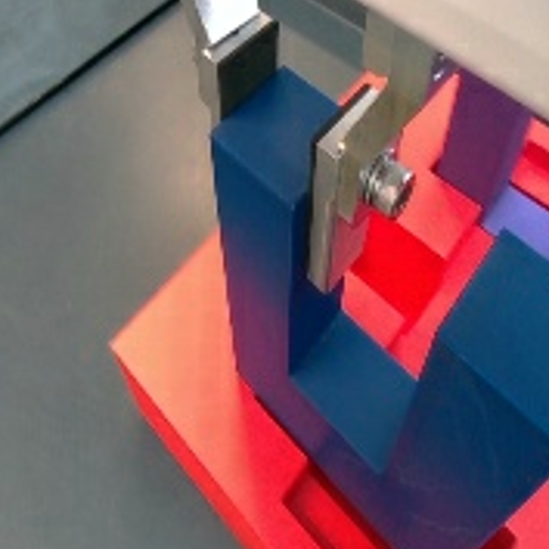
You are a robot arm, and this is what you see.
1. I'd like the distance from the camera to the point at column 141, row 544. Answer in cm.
22.8 centimetres
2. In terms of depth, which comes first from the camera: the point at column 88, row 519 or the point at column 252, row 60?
the point at column 252, row 60
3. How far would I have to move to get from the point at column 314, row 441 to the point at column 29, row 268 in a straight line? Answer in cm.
22.2 centimetres
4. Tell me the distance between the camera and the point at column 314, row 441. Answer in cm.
18.6 centimetres
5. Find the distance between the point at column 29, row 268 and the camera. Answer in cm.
31.1 centimetres
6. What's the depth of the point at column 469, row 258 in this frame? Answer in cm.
24.7 centimetres
